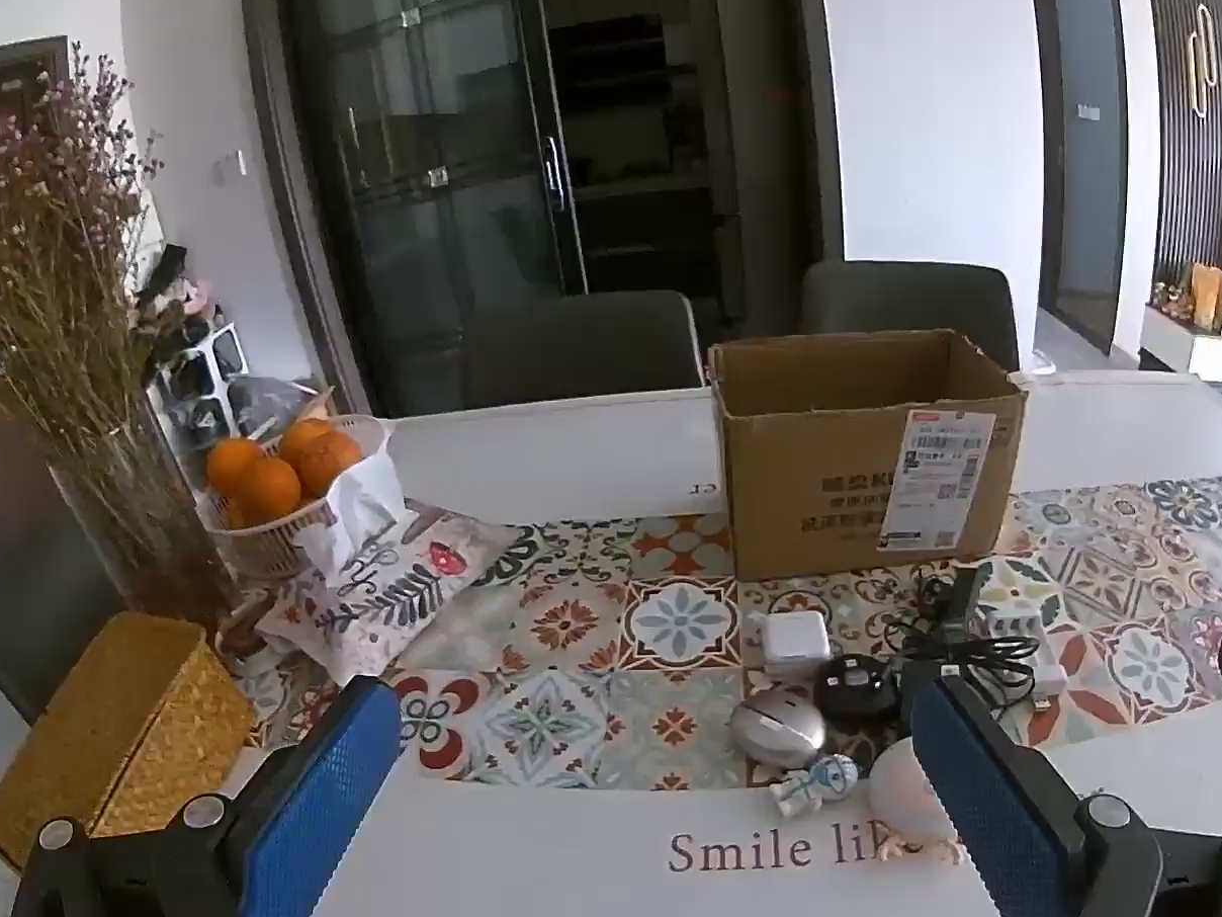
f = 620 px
**The cardboard box located at 811,495 lands on which side, right or left, if the image is flipped top-to-bottom?**
right

**If the cardboard box located at 811,495 were pushed directly toward the centre of the photo, which way would it move in the image, right or left?**
left

**The white charger cube located at 794,637 is bigger than the cardboard box located at 811,495 in real life: true or false?**
false

**From one position equally far from both, which of the white charger cube located at 794,637 or the cardboard box located at 811,495 would still fit entirely in the frame at a tighter zoom?**
the white charger cube

